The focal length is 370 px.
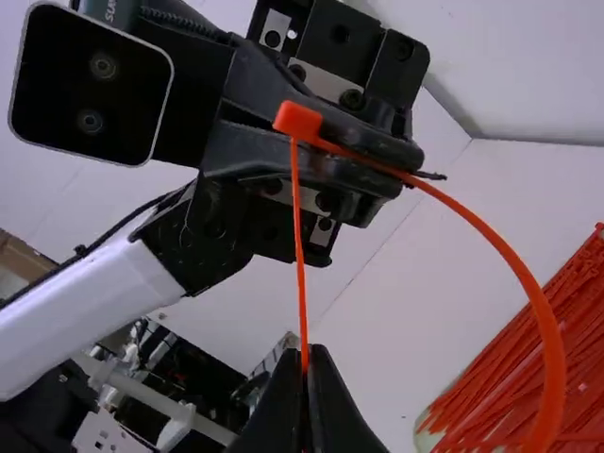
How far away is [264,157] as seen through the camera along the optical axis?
9.4 centimetres

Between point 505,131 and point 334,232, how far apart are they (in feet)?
2.427

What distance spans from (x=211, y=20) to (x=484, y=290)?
663 millimetres

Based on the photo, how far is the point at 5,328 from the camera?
9.73 inches

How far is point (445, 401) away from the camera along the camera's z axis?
1.589 ft

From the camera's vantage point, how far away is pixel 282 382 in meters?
0.072

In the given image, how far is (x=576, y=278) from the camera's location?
0.440 metres

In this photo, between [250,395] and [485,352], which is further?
[250,395]

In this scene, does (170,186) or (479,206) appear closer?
(479,206)

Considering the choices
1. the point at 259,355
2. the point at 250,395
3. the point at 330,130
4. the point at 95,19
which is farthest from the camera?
the point at 259,355

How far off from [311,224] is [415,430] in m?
0.456

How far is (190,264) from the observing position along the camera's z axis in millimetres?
229

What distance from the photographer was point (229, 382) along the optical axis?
75.18 inches

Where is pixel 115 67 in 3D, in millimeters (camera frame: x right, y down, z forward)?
(-60, -52, 117)

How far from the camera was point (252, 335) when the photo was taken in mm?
871

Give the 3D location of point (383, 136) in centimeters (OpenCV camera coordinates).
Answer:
(1.5, -1.8, 6.9)

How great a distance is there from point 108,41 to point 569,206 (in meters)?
0.604
